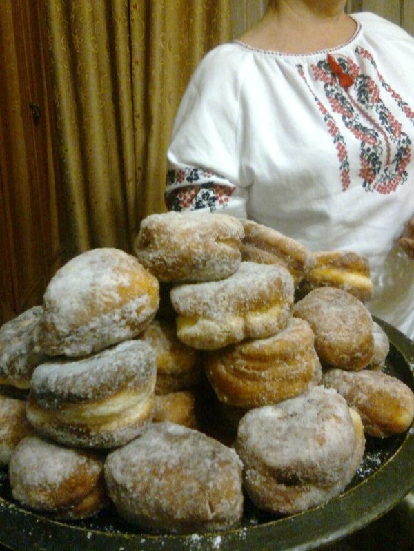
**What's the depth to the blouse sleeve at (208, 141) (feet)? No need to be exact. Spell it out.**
four feet

